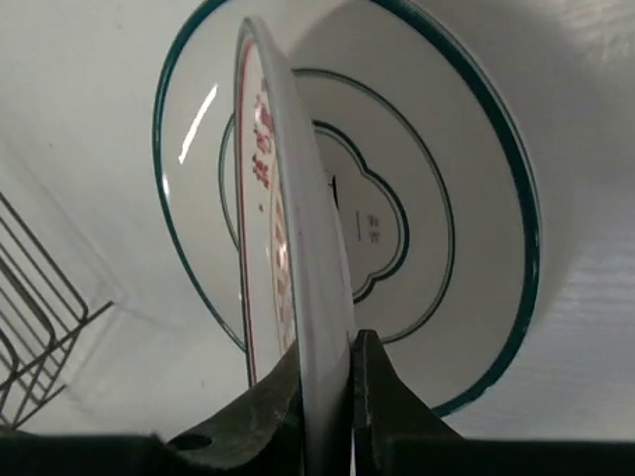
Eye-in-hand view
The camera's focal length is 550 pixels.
<question>depth from camera for the cream plate at (429, 180)
(A) 32.8 cm (B) 10.4 cm (C) 18.5 cm (D) 5.9 cm</question>
<answer>(C) 18.5 cm</answer>
<question>Horizontally speaking, is the cream plate at (429, 180) right of the tool tip?
(A) Yes (B) No</question>
<answer>(A) Yes</answer>
